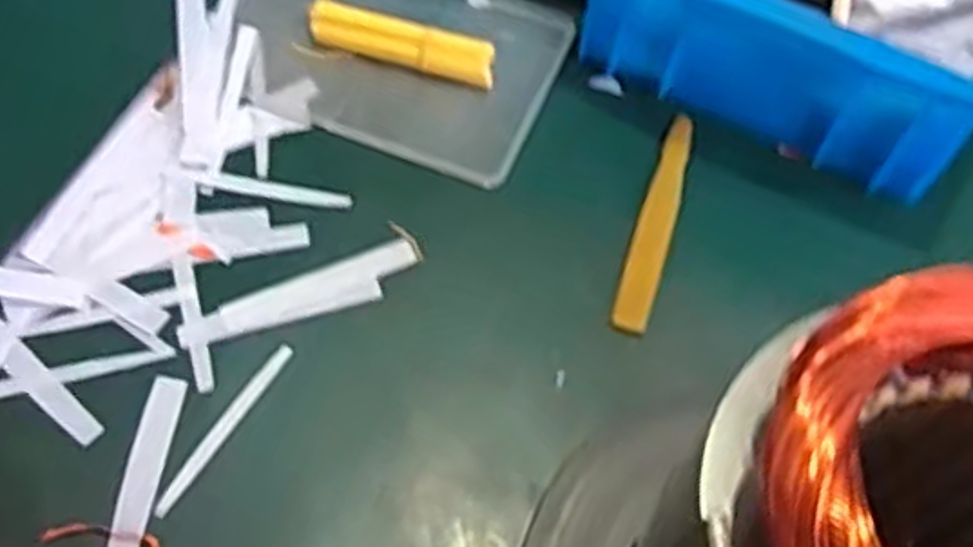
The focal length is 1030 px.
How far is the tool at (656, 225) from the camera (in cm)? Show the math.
Edge pixels: (685, 115), (625, 333)
Actual span parallel to the image plane ≈ 11.1 cm
Span in pixels = √((685 - 625)² + (333 - 115)²) = 226 px
Distance = focal length · actual span / span in pixels = 1030 · 11.1 / 226 = 50.6 cm
